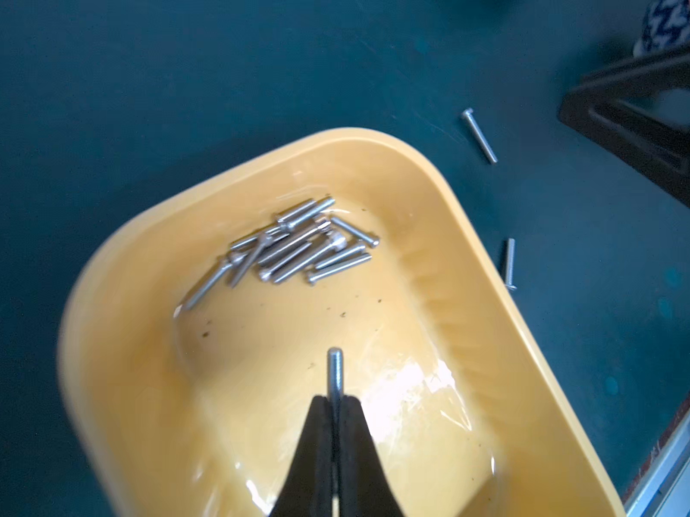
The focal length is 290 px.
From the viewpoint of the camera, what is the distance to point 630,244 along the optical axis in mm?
242

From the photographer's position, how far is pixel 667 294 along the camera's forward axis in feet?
0.805

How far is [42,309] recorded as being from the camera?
142mm

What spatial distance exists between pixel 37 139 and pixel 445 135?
246mm

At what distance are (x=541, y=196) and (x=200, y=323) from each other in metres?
0.251

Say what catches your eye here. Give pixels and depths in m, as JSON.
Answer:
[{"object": "tray", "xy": [447, 250], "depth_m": 0.151}, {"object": "held screw", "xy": [335, 369], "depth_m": 0.097}]

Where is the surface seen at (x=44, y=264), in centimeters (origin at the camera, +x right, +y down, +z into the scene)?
(-15.4, 0.3, 14.4)

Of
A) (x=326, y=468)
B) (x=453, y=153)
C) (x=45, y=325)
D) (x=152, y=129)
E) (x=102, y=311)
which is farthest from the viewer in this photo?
(x=453, y=153)

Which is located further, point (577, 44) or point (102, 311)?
point (577, 44)

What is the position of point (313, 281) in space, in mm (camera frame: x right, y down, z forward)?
(-19, 13, 171)

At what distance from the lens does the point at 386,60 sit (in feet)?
0.675

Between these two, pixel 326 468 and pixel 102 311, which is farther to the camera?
pixel 102 311

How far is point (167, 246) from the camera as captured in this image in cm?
11.9

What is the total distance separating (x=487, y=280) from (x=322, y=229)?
0.093 meters

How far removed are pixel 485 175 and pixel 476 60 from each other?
0.289ft

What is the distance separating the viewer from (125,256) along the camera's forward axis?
0.101 m

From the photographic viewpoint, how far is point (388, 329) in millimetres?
181

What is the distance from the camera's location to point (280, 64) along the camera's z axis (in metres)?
0.187
